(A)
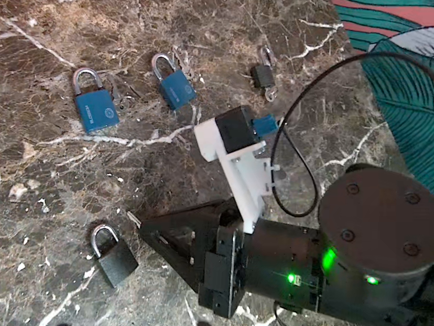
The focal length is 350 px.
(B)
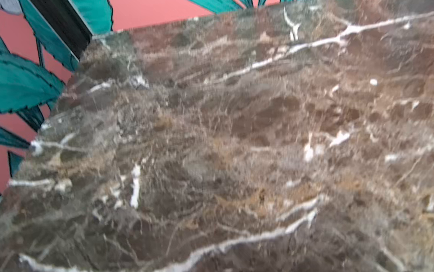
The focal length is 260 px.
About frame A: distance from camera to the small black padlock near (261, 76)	50.0 centimetres
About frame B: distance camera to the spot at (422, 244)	14.0 centimetres
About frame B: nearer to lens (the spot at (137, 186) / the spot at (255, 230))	the spot at (255, 230)
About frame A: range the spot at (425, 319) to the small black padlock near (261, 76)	32.8 centimetres
